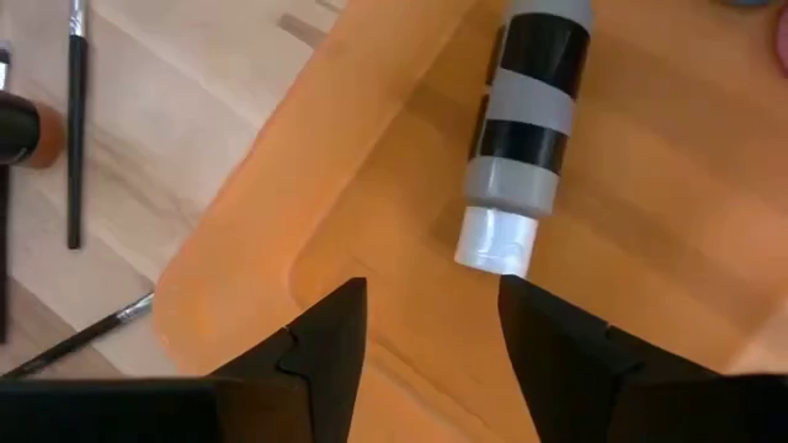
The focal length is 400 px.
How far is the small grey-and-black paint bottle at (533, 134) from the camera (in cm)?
14.3
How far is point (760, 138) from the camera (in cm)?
15.3
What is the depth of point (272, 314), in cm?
18.0
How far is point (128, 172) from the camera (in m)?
0.195
